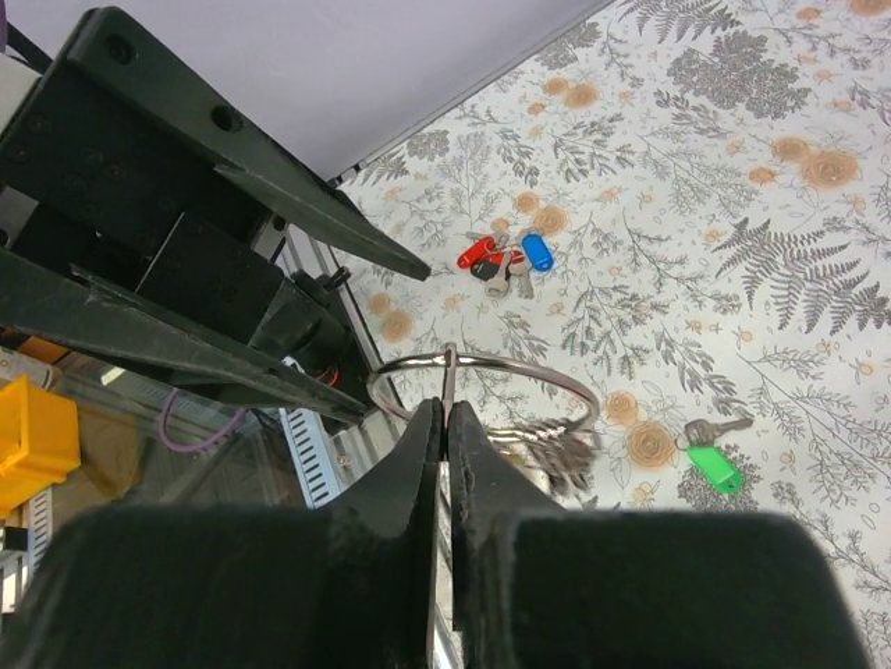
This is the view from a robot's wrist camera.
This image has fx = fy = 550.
> Which direction, right or left, gets the green key near 713,463 over to the blue key near 536,251?
left
> In the picture, does the path from the blue key near 536,251 to the green key near 713,463 go down or up?
down
